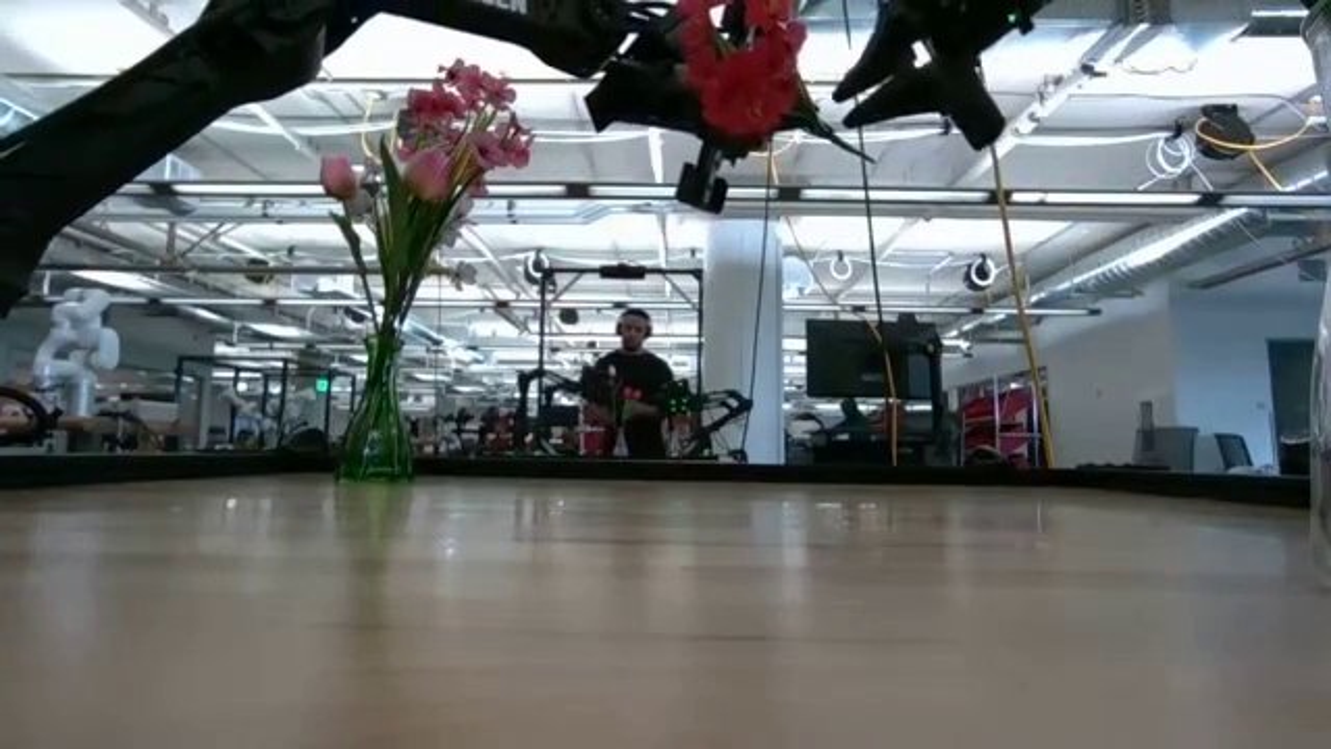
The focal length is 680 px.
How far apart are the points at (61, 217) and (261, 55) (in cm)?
16.2
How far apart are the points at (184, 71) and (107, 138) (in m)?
0.065
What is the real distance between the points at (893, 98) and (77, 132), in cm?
55.4
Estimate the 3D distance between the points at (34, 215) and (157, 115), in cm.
9.3
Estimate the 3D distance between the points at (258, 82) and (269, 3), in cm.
5.5
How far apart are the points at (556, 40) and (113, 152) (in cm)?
33.8
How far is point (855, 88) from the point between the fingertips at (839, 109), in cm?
2.2
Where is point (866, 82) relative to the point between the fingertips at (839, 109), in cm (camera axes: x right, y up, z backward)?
2.2, 2.2, 0.2
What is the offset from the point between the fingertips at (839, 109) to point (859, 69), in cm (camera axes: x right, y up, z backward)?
1.3, 2.7, 1.4
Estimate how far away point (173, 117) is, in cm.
44.1
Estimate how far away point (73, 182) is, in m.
0.412
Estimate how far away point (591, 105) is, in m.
0.622
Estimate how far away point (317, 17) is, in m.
0.476
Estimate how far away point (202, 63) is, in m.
0.452
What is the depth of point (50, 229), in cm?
42.9
